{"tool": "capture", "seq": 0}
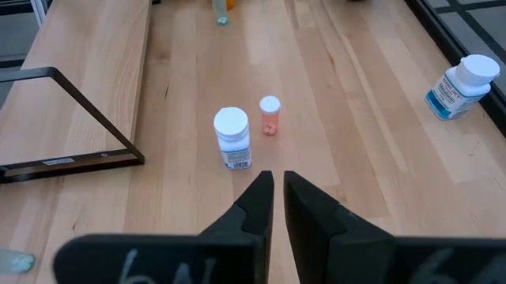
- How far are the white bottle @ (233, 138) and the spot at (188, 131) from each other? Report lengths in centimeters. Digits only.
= 12.7
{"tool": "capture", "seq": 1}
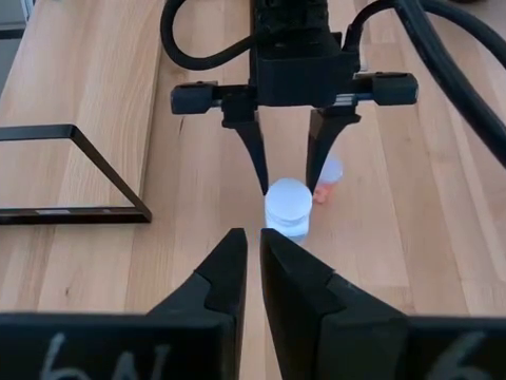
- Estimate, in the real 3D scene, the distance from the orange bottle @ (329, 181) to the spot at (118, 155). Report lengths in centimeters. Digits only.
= 22.1
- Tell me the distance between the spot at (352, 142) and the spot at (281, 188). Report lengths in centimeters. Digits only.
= 15.8
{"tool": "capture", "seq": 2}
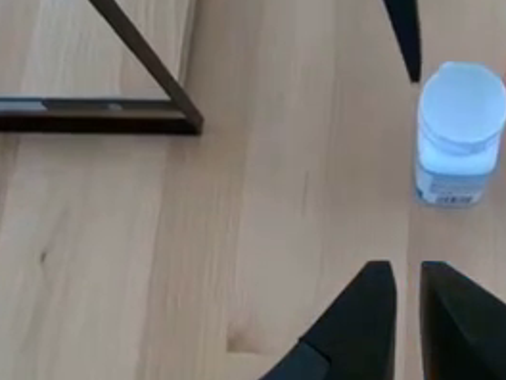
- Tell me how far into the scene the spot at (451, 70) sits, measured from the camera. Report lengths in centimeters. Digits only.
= 26.6
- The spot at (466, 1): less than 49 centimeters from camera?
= yes
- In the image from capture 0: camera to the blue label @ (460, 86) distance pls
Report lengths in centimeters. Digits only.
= 33.0
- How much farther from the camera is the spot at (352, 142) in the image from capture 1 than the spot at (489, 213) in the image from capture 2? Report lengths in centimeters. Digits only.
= 8.6
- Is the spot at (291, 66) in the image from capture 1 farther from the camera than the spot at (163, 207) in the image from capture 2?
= no
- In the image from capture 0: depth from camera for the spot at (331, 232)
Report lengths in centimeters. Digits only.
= 6.0
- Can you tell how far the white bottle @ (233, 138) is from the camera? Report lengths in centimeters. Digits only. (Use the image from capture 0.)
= 28.6
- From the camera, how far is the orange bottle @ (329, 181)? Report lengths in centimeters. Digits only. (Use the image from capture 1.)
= 32.5
